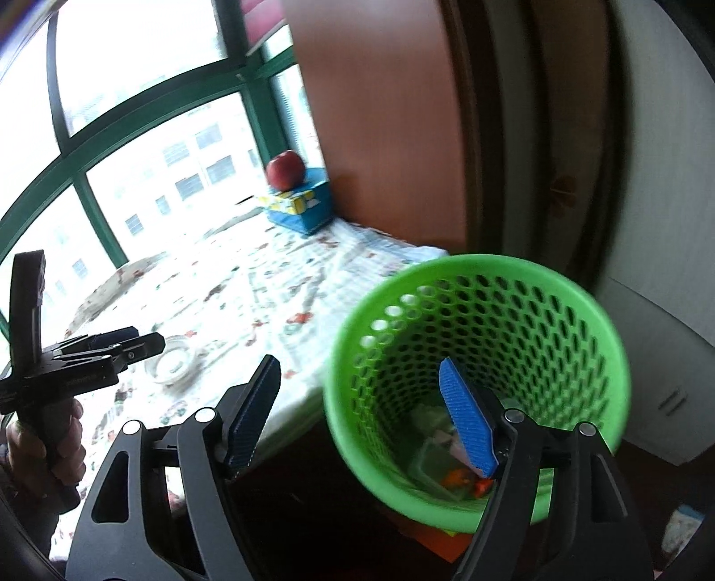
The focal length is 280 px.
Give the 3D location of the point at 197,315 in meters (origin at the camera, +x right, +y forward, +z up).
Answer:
(-0.290, 0.429, -0.048)

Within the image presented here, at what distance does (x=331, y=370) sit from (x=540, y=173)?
54.9 centimetres

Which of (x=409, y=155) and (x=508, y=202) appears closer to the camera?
(x=409, y=155)

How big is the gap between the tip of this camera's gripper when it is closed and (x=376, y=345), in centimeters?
15.1

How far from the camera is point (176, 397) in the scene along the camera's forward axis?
29.3 centimetres

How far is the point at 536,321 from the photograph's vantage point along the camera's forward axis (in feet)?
0.903

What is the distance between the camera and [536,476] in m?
0.046

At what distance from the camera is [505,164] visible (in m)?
0.304

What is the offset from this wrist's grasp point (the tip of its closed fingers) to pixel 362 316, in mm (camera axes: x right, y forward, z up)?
(1, 131, 10)

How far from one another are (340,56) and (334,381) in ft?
1.337

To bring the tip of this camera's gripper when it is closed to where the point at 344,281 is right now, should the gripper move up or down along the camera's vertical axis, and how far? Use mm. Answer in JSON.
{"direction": "up", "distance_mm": 47}

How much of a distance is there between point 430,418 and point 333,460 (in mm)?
150

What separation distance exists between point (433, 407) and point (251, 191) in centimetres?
86.5

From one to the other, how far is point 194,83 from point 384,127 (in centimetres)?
69.0

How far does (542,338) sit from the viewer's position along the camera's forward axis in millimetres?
274

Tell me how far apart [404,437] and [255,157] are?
918 millimetres

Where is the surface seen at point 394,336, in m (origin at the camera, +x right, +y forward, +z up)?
(0.038, 0.301, -0.053)

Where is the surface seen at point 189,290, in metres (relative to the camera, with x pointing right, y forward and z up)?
(-0.364, 0.506, -0.005)

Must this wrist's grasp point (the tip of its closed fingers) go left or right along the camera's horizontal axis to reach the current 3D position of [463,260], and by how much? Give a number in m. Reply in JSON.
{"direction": "right", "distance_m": 0.114}

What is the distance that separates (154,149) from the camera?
0.580m

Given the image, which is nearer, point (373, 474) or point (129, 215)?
point (373, 474)

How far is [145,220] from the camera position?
65.2 cm

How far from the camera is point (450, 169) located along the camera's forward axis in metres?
0.291

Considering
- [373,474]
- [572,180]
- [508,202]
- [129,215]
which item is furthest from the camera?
[129,215]

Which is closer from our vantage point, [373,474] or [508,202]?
[373,474]

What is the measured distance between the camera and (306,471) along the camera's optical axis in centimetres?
30.9

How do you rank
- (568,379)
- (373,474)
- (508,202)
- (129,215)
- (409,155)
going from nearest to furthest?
(373,474), (568,379), (409,155), (508,202), (129,215)
